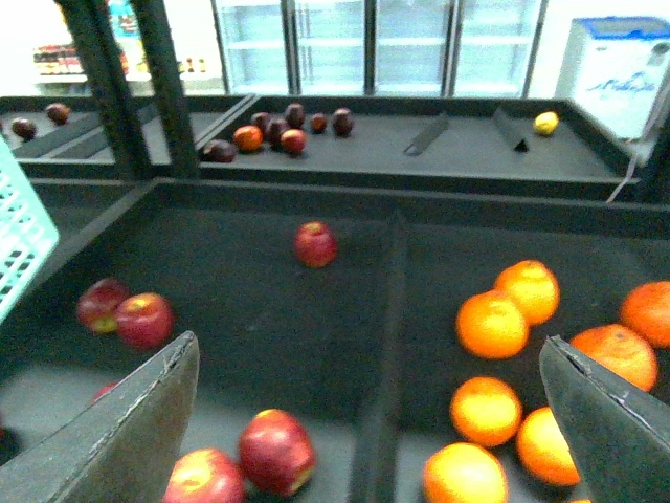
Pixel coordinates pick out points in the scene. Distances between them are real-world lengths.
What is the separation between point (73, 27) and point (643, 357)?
1.111m

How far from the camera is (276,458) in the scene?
425 mm

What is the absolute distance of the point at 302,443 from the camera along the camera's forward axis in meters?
0.446

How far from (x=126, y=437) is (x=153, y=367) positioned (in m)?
0.015

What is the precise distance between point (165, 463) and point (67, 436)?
0.024 m

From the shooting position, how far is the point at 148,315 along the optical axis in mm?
609

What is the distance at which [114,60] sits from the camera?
0.893m

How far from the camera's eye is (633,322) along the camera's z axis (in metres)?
0.599

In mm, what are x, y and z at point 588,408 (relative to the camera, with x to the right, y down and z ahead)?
(51, 30, 83)

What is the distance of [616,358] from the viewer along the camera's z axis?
488 mm

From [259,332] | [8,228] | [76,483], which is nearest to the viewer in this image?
[76,483]

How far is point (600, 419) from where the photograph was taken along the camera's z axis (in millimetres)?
80

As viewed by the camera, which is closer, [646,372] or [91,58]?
[646,372]

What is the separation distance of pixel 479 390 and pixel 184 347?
1.535ft

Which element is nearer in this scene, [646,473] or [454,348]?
[646,473]

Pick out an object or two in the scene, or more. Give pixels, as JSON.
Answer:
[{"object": "divider", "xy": [387, 303]}]

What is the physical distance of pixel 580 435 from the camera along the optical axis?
3.38 inches

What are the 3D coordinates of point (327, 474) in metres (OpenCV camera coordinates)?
(-0.009, 0.244, 0.465)
